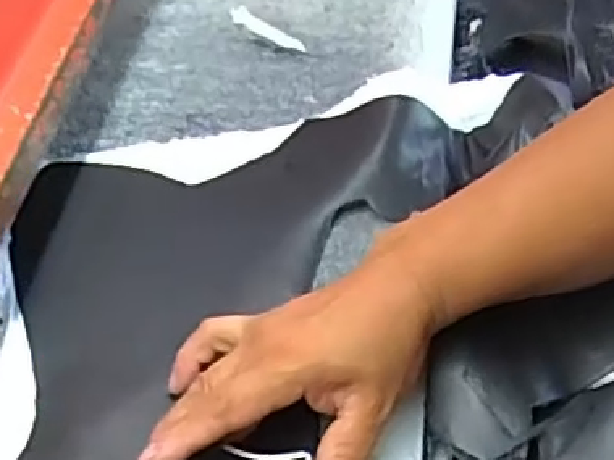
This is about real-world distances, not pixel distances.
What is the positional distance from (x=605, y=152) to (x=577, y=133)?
19mm

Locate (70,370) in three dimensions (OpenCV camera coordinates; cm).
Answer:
(-12.6, 7.6, 49.2)

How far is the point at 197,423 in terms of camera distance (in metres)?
0.396

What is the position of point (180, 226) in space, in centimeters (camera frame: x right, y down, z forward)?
(-7.7, -0.1, 56.9)

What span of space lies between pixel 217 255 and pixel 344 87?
0.169 m

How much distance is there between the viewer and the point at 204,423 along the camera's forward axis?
396 millimetres

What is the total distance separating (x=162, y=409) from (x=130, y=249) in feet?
0.419

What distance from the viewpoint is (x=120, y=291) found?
53.5 cm

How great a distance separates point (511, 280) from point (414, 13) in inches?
12.69

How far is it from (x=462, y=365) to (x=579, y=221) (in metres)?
0.095

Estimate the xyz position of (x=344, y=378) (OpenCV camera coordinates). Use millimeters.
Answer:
(17, 69, 414)

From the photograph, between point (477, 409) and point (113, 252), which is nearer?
point (477, 409)

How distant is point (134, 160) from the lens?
61.1 cm

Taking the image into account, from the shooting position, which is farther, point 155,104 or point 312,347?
point 155,104

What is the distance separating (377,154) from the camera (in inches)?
22.30

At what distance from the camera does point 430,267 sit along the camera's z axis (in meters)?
0.435

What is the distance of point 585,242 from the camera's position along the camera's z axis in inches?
17.33

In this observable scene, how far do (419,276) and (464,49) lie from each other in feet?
1.138

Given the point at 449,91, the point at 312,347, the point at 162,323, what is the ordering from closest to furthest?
the point at 312,347 → the point at 162,323 → the point at 449,91

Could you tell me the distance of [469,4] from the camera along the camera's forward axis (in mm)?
759

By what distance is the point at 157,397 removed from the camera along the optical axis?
47.1cm

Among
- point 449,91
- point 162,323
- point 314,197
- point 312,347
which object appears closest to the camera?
point 312,347

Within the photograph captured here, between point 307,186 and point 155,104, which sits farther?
point 155,104
